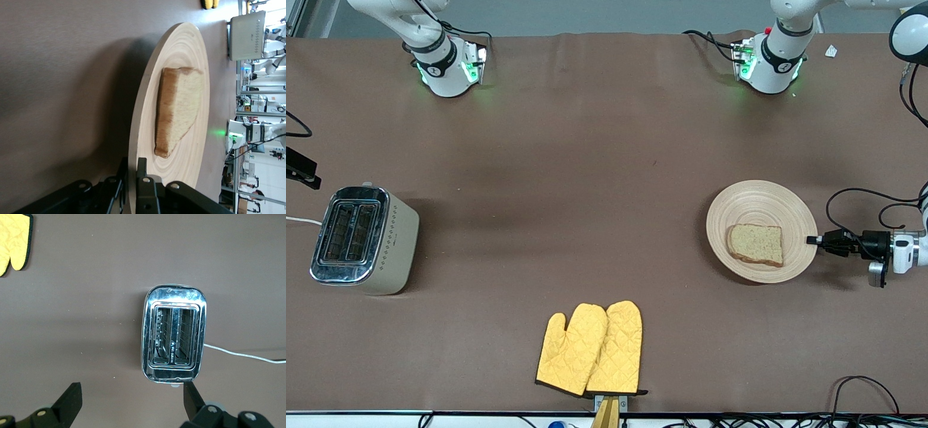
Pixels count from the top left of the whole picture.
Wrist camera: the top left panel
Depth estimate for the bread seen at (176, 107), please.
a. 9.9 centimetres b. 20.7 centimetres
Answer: b
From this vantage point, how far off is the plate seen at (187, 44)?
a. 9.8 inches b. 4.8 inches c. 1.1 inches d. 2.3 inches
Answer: a
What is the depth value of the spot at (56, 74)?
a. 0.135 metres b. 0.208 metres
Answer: a
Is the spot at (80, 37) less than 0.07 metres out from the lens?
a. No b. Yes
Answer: a
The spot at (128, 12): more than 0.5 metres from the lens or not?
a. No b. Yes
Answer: a
